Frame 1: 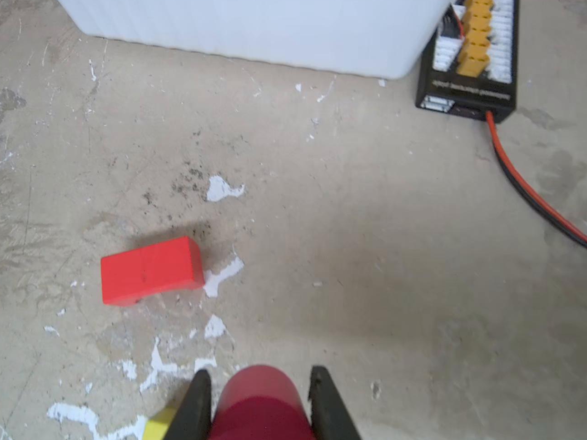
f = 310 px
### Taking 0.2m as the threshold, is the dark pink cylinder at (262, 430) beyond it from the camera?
Nope.

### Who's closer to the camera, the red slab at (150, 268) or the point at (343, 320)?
The red slab at (150, 268).

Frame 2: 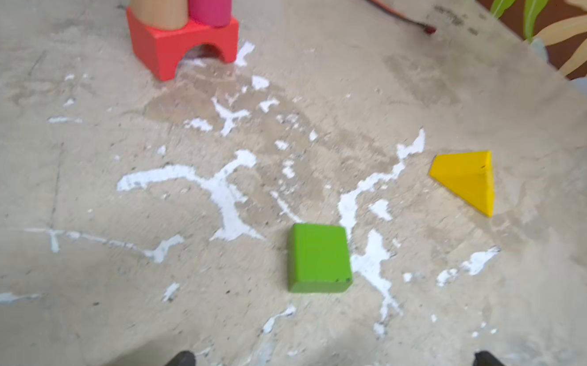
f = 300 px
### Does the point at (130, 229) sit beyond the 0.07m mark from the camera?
Yep.

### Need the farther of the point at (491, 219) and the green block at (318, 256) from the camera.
The point at (491, 219).

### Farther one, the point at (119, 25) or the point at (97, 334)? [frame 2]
The point at (119, 25).

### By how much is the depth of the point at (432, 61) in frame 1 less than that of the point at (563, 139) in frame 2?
0.065m.

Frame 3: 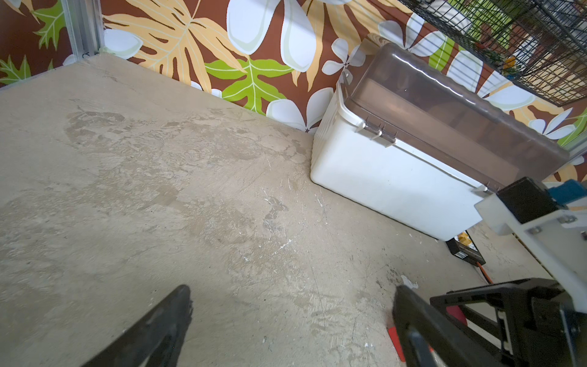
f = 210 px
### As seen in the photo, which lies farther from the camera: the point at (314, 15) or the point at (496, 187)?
The point at (314, 15).

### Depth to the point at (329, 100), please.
0.500m.

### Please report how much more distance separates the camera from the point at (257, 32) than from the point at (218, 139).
0.064m.

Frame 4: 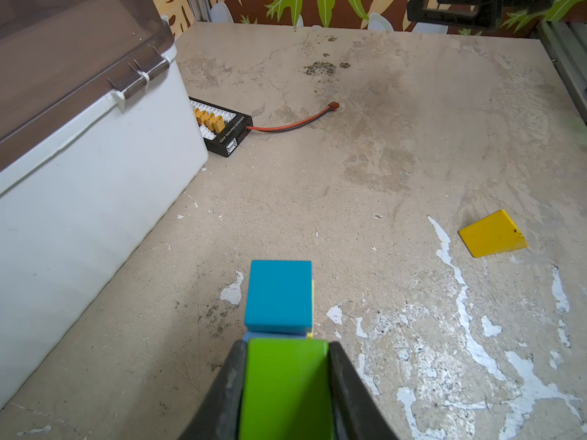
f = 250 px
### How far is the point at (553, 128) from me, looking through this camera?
0.336m.

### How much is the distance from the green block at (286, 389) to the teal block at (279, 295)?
0.038m.

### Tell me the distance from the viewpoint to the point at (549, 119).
0.346m.

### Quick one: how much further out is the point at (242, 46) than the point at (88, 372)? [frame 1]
0.055m.

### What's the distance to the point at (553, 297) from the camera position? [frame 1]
0.230m.

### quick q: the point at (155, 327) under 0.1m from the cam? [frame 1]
Nope.

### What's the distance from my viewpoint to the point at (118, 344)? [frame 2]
0.122m.

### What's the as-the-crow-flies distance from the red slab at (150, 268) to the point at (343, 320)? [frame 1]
0.133m.

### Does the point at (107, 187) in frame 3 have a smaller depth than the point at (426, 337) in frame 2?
Nope.

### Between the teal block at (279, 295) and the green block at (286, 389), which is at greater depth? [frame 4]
The teal block.

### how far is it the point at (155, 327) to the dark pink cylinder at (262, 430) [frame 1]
0.166m.

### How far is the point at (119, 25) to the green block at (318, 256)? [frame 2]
0.210m.

